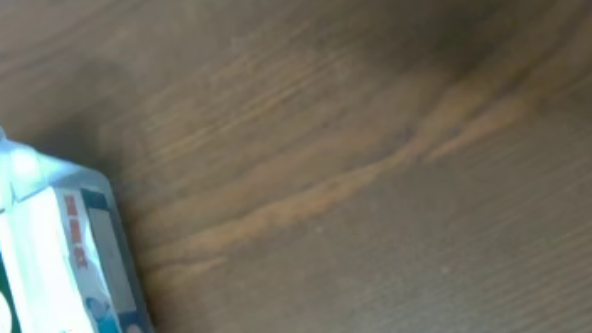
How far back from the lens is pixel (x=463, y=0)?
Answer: About 32.3cm.
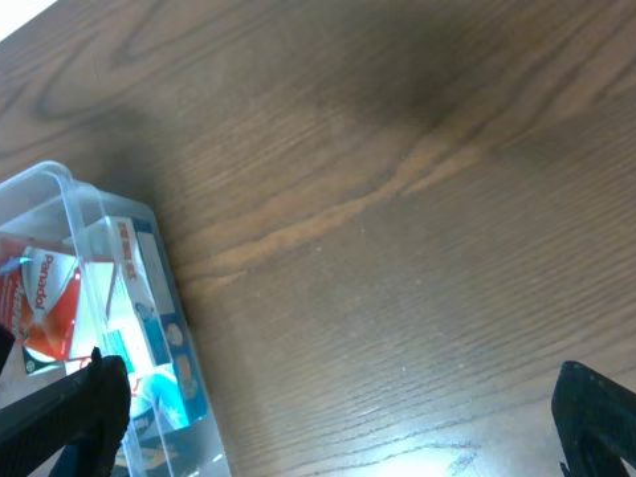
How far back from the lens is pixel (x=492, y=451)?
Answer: About 27.9cm.
